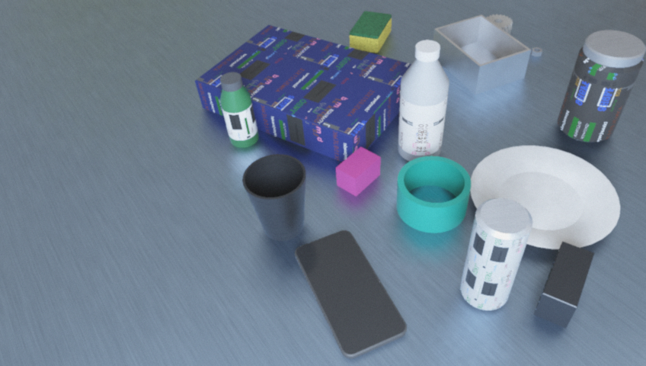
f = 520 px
> depth from camera for pixel (124, 49)
No need to be exact.
approximately 41 inches
> depth from camera for the jar near (600, 85)
No need to be exact.
approximately 27 inches
> depth from camera for pixel (602, 65)
No need to be exact.
approximately 26 inches
> depth from camera for the block near (358, 171)
No need to be exact.
approximately 27 inches
> depth from camera for the phone near (350, 294)
No need to be exact.
approximately 23 inches
> depth from camera for the bottle near (238, 111)
No need to be exact.
approximately 30 inches
> How much farther off is pixel (201, 51) than pixel (265, 153)? No need to be exact.
approximately 9 inches
> Please verify whether the lens is less than 10 inches from pixel (344, 270).
no
